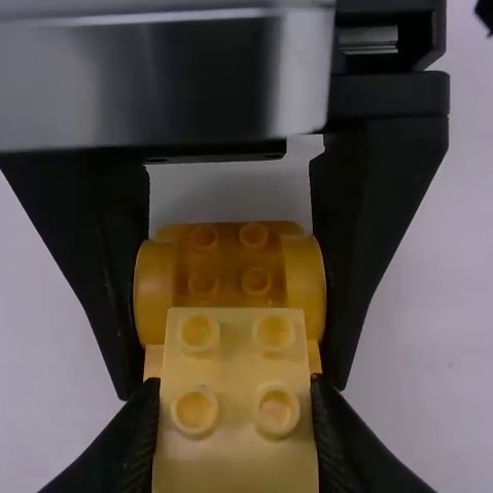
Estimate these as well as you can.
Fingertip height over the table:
1.5 in.
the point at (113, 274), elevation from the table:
1.7 in.
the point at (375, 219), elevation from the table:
2.2 in.
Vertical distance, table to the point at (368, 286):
1.5 in.
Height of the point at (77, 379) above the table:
0.0 in.
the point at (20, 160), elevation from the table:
2.8 in.
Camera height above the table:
5.4 in.
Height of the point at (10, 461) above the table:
0.0 in.
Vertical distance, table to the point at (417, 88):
3.1 in.
